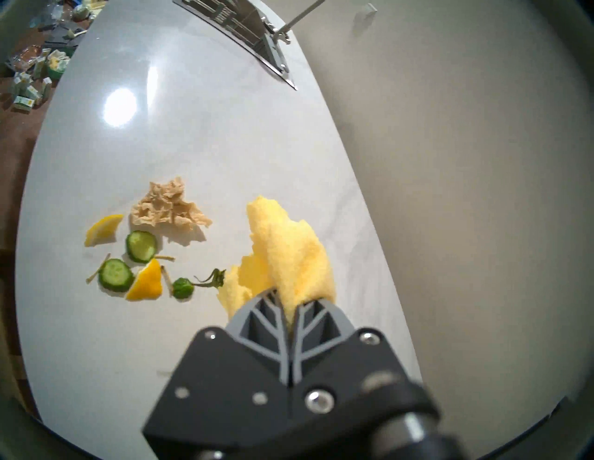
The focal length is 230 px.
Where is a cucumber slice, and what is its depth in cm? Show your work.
Position in the image: (141, 243)
Edges: (126, 245), (156, 247)
Span in pixels = sqrt((156 - 126)**2 + (247 - 245)**2) = 30 px
True span ~ 2.7 cm
Depth = focal length * true span / span in pixels = 230 * 2.7 / 30 = 20.7 cm
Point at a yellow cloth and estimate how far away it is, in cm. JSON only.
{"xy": [287, 261], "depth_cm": 10.0}
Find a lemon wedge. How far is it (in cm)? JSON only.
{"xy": [104, 229], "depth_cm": 17.1}
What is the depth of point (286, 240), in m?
0.109
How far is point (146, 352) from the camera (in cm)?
16.6
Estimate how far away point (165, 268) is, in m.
0.207
